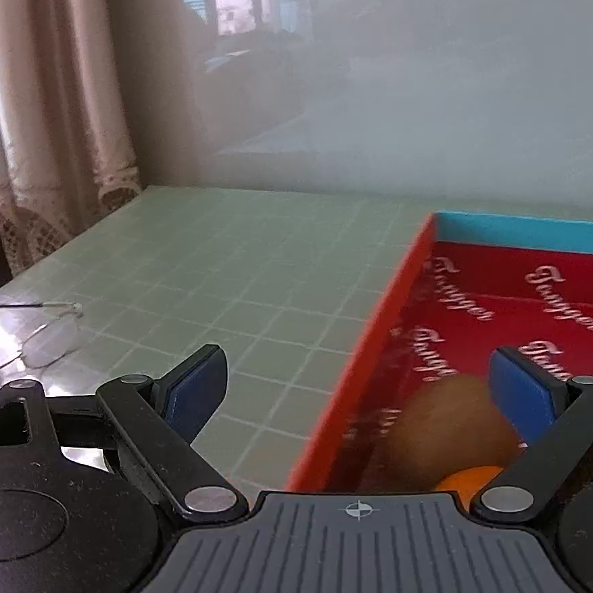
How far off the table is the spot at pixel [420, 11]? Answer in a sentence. The spot at pixel [420, 11] is 174 mm above the table.
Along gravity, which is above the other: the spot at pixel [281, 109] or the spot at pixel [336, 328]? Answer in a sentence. Of the spot at pixel [281, 109] and the spot at pixel [336, 328], the spot at pixel [281, 109] is higher.
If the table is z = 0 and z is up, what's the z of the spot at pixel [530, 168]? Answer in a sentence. Relative to the table, the height of the spot at pixel [530, 168] is 25 mm.
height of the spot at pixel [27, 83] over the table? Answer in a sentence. The spot at pixel [27, 83] is 157 mm above the table.
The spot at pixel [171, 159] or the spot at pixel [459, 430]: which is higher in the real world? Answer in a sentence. The one that's higher is the spot at pixel [459, 430].
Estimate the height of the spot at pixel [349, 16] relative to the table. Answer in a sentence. The spot at pixel [349, 16] is 173 mm above the table.
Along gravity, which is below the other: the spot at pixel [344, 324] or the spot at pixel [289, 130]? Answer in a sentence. The one that's lower is the spot at pixel [344, 324].
